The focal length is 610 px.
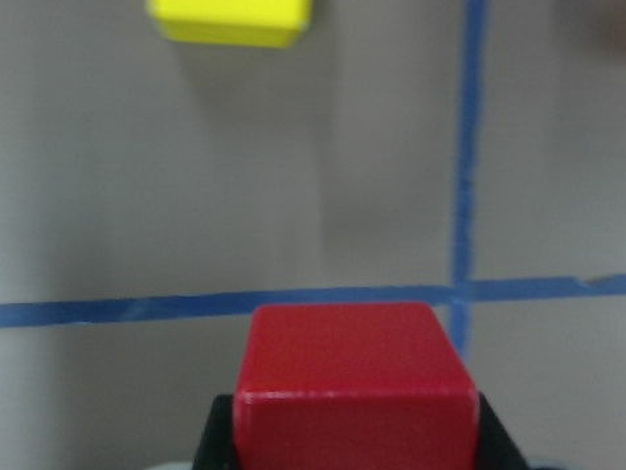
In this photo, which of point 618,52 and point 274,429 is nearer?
point 274,429

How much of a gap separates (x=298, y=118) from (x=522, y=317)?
5.23 inches

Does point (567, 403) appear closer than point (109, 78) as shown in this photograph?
No

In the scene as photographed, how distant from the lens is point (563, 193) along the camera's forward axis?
27.2cm

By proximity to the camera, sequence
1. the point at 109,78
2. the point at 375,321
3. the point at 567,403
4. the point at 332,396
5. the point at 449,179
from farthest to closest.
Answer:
the point at 567,403 > the point at 449,179 > the point at 109,78 > the point at 375,321 > the point at 332,396

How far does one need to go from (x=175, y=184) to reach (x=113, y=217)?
0.028 meters

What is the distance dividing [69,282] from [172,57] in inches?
3.95

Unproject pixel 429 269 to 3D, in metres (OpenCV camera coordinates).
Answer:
(0.050, 0.015, 0.269)

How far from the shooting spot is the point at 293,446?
13.3 centimetres

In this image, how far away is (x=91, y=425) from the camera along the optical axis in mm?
259

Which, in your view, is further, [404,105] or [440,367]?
[404,105]

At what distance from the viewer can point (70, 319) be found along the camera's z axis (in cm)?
25.1

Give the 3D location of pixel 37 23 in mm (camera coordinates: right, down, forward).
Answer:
(-107, -82, 232)

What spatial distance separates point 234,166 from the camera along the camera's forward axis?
0.251m

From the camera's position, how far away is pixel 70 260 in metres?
0.247

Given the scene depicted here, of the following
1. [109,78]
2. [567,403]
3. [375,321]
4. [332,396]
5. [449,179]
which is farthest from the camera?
[567,403]

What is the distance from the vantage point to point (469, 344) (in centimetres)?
27.6

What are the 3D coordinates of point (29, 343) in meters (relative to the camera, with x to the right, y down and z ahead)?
(-0.116, 0.044, 0.250)

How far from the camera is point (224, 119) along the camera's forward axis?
0.812 feet

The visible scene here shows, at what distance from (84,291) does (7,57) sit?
0.318ft

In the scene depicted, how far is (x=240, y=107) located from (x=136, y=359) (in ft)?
0.371

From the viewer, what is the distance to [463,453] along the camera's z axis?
0.442ft

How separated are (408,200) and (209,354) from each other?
0.349ft
